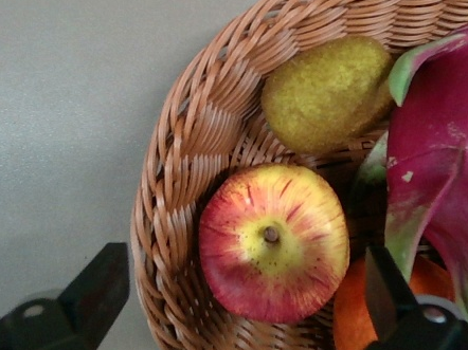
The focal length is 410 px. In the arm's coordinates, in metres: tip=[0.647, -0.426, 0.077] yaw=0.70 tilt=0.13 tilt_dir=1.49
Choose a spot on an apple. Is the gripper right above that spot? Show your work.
Apple: at (273, 229)
Going straight down, the gripper lands at: (246, 261)
Offset right in the image ≈ 0.011 m
Offset up in the image ≈ 0.013 m
Image right, in the arm's axes = (cos(yaw), sin(yaw)) = (cos(0.70), sin(0.70)) = (0.765, 0.644)
Image up, in the arm's axes = (-sin(yaw), cos(yaw)) = (-0.644, 0.765)
Move = offset right * image right + offset up * image up = 0.011 * (0.765, 0.644) + 0.013 * (-0.644, 0.765) = (0.000, 0.017) m
Goal = tip + move = (0.647, -0.426) + (0.000, 0.017) = (0.647, -0.409) m
Distance to move = sqrt(0.000^2 + 0.017^2) = 0.017 m
Lined up (within 0.02 m)? 0.017 < 0.02, so yes
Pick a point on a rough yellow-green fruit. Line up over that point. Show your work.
Rough yellow-green fruit: at (325, 95)
Going straight down, the gripper lands at: (246, 261)
Offset right in the image ≈ 0.036 m
Offset up in the image ≈ 0.070 m
Image right, in the arm's axes = (cos(yaw), sin(yaw)) = (cos(0.70), sin(0.70)) = (0.765, 0.644)
Image up, in the arm's axes = (-sin(yaw), cos(yaw)) = (-0.644, 0.765)
Move = offset right * image right + offset up * image up = 0.036 * (0.765, 0.644) + 0.070 * (-0.644, 0.765) = (-0.018, 0.077) m
Goal = tip + move = (0.647, -0.426) + (-0.018, 0.077) = (0.629, -0.349) m
Distance to move = sqrt((-0.018)^2 + 0.077^2) = 0.079 m
Already lined up (within 0.02 m)? 0.079 >= 0.02, so no
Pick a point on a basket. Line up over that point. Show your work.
Basket: at (405, 2)
Going straight down, the gripper lands at: (246, 261)
Offset right in the image ≈ 0.077 m
Offset up in the image ≈ 0.114 m
Image right, in the arm's axes = (cos(yaw), sin(yaw)) = (cos(0.70), sin(0.70)) = (0.765, 0.644)
Image up, in the arm's axes = (-sin(yaw), cos(yaw)) = (-0.644, 0.765)
Move = offset right * image right + offset up * image up = 0.077 * (0.765, 0.644) + 0.114 * (-0.644, 0.765) = (-0.015, 0.137) m
Goal = tip + move = (0.647, -0.426) + (-0.015, 0.137) = (0.632, -0.289) m
Distance to move = sqrt((-0.015)^2 + 0.137^2) = 0.138 m
Already lined up (within 0.02 m)? 0.138 >= 0.02, so no
